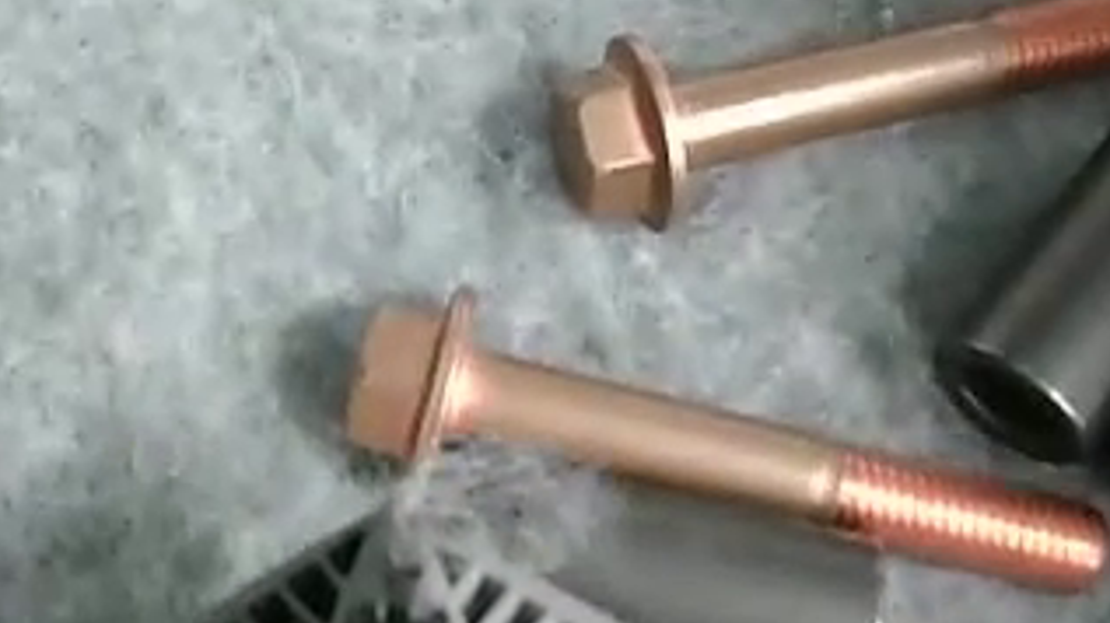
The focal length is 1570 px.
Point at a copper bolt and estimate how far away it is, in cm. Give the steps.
Pixel: (425, 390)
Opposite edges: (361, 360), (1092, 507)
Span in pixels = √((1092 − 361)² + (507 − 360)²) = 746 px
True span ≈ 7.0 cm
Distance = focal length × true span / span in pixels = 1570 × 7.0 / 746 = 14.7 cm
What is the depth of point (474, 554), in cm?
12.1
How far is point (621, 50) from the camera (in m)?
0.16
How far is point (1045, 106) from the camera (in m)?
0.17
